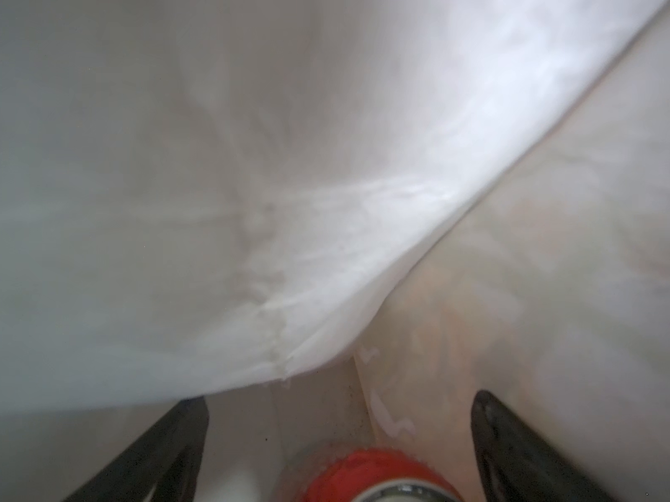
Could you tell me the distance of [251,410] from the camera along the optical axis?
17.2 centimetres

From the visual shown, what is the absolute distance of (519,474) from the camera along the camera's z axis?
7.1 centimetres

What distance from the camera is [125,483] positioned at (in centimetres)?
6.3

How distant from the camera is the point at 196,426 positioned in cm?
8.9

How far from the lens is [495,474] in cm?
8.2

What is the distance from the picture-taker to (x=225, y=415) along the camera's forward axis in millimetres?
169

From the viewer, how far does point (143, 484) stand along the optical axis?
67 mm

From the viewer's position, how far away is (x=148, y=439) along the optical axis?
0.073 m

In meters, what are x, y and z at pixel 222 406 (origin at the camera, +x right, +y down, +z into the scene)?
(-0.066, 0.086, 0.171)

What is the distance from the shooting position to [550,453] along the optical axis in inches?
2.58
